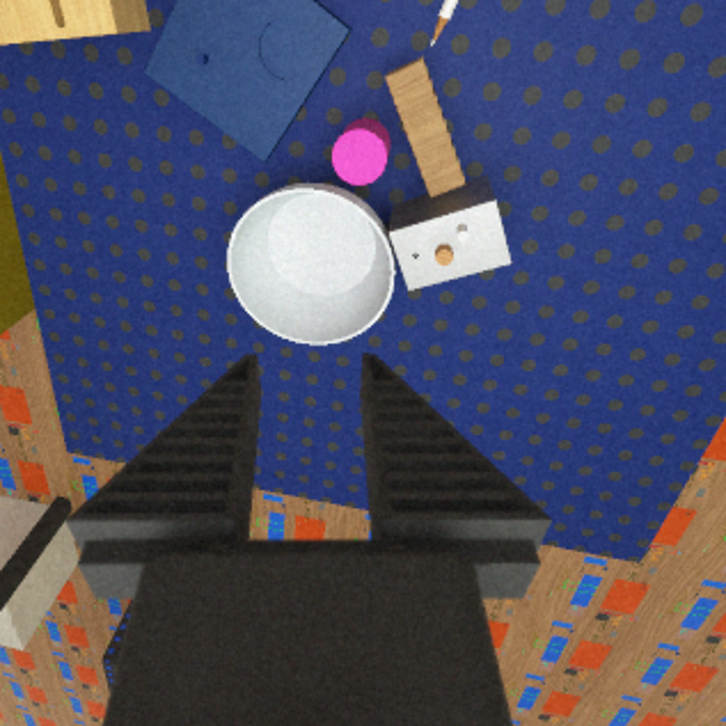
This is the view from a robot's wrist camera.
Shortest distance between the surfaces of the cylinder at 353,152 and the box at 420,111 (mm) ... 16 mm
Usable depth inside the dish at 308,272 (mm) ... 57 mm
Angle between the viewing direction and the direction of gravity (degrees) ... 35 deg
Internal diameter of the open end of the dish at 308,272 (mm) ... 134 mm
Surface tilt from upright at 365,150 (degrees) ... 89 deg
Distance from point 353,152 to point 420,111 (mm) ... 56 mm
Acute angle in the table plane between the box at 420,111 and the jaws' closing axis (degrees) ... 65 deg
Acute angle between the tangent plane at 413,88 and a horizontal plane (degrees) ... 0 deg
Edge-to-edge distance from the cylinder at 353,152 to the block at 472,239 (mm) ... 35 mm
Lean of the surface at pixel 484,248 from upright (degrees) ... 90 deg
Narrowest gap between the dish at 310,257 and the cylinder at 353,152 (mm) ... 9 mm
